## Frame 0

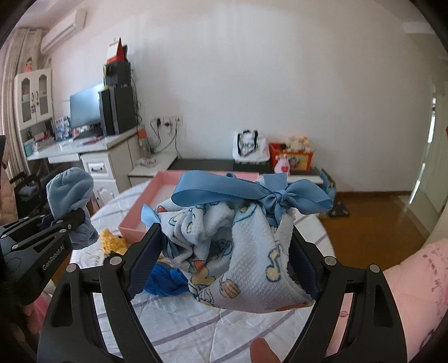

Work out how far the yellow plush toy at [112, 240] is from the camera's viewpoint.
27.6 centimetres
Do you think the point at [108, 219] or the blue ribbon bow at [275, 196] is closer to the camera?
The blue ribbon bow at [275, 196]
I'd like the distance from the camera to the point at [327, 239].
33.7 centimetres
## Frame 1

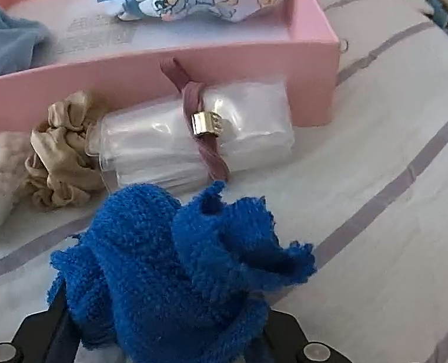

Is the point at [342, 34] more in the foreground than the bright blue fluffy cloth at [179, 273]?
Nope
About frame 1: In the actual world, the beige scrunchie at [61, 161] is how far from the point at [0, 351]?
9.2 centimetres
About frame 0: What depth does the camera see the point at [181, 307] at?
21.9 centimetres
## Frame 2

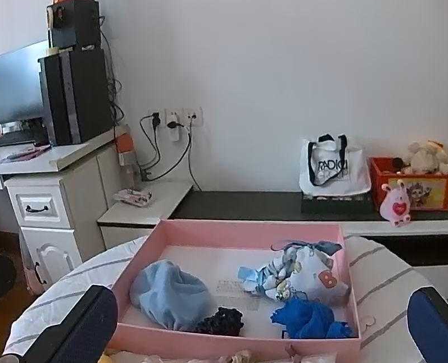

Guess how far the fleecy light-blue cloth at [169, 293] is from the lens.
41.7 centimetres
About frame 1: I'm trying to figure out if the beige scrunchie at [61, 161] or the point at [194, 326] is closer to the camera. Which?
The point at [194, 326]
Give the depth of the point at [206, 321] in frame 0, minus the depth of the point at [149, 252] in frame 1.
11.2 centimetres
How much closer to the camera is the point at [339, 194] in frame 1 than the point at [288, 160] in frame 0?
118.6 centimetres
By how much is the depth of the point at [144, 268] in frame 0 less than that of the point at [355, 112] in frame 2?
138.9 centimetres
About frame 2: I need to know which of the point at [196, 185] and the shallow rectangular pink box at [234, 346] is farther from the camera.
The point at [196, 185]
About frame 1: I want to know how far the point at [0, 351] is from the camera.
6.6 centimetres
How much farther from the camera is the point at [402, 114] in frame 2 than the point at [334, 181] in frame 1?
126.1 centimetres
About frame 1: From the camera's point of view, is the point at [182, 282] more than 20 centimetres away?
Nope
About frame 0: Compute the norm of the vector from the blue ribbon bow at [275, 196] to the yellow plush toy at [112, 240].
32.4 centimetres
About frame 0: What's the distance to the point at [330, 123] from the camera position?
136.5 centimetres
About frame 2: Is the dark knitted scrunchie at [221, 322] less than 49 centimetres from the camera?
Yep
